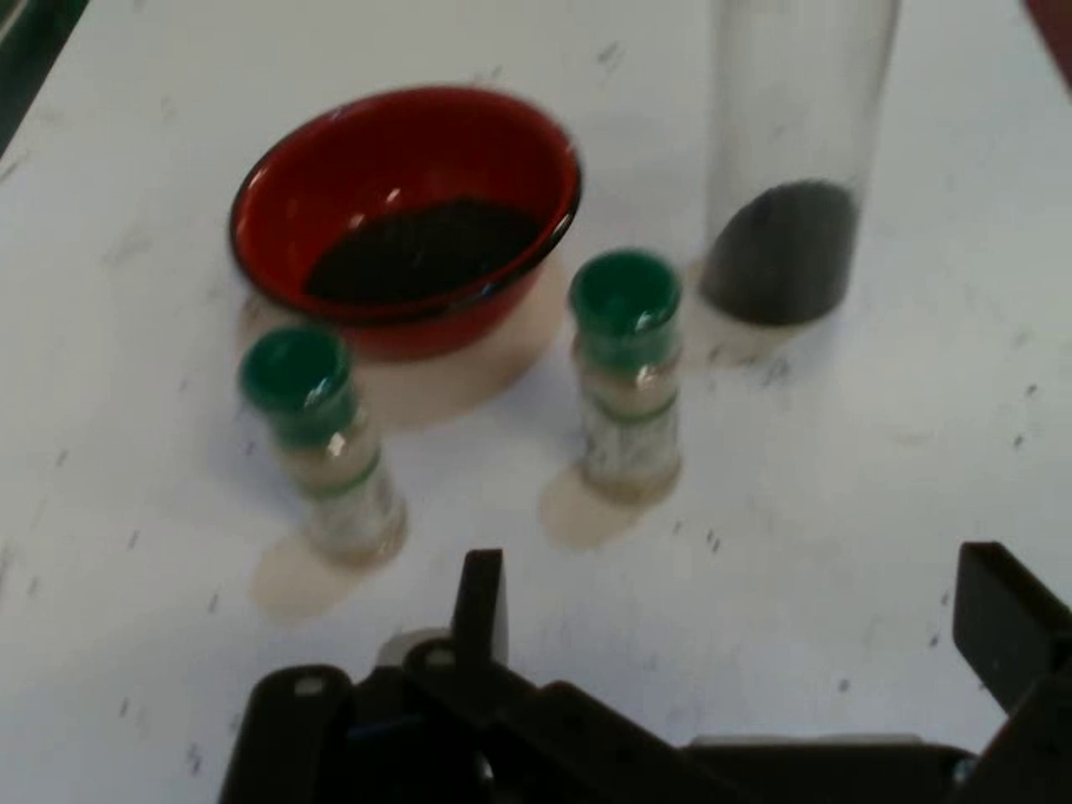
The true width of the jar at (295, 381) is 0.032 meters.
